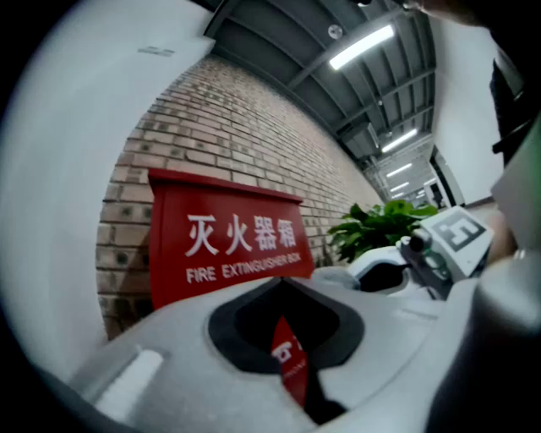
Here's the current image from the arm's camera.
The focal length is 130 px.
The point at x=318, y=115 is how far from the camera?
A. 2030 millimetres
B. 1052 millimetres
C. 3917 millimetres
A.
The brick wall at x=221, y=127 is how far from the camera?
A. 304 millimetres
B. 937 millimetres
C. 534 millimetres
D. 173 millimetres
C.
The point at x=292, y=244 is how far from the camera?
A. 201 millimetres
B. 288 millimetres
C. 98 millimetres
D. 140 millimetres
B.
